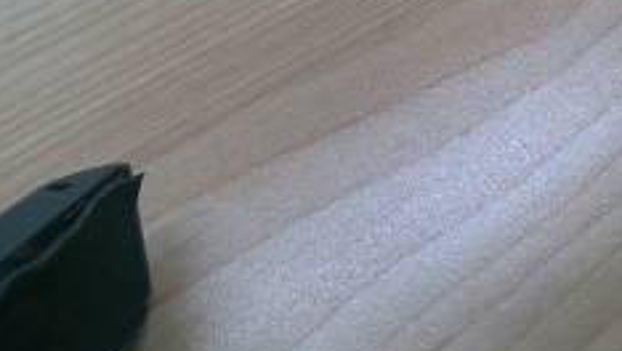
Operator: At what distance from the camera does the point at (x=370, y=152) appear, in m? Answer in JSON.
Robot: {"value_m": 0.107}
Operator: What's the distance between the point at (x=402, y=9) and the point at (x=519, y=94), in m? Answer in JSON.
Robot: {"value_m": 0.031}
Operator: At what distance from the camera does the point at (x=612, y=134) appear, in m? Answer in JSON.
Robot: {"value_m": 0.103}
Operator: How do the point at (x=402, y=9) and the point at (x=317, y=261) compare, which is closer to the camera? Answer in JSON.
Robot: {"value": "point at (x=317, y=261)"}
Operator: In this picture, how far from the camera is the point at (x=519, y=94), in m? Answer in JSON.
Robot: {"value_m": 0.109}
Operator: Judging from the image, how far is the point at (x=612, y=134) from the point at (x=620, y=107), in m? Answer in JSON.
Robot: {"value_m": 0.006}
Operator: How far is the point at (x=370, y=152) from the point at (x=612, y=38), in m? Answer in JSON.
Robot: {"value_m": 0.056}
